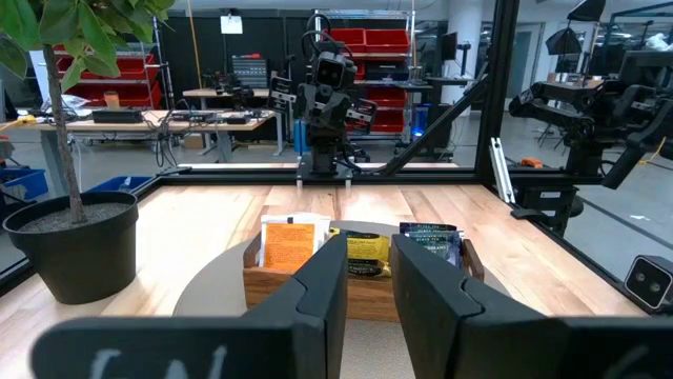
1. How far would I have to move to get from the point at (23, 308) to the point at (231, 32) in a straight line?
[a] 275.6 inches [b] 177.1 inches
[b]
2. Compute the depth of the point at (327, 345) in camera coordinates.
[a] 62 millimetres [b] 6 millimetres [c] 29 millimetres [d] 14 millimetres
[a]
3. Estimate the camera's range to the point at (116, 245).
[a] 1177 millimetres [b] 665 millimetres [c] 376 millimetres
[c]
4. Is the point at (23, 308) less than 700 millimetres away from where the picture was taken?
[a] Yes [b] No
[a]
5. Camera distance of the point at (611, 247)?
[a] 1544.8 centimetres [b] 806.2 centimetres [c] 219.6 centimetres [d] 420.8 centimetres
[c]
